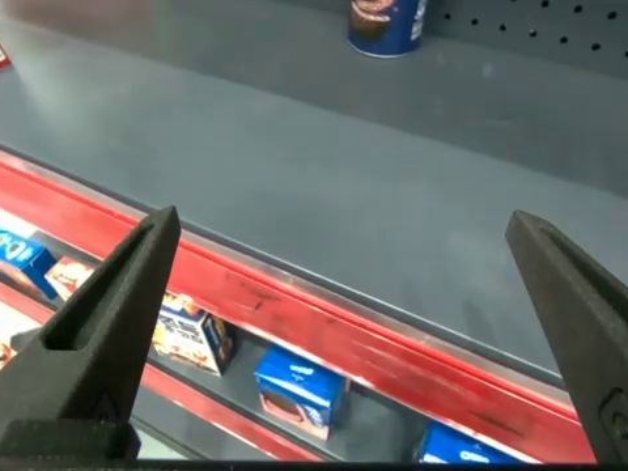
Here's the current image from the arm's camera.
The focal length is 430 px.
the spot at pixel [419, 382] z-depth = 23.6 centimetres
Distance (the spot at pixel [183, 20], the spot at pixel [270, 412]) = 46.7 centimetres
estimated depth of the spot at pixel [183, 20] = 42.1 centimetres
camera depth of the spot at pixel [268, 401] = 52.1 centimetres
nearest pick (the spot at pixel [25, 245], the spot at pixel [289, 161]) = The spot at pixel [289, 161]
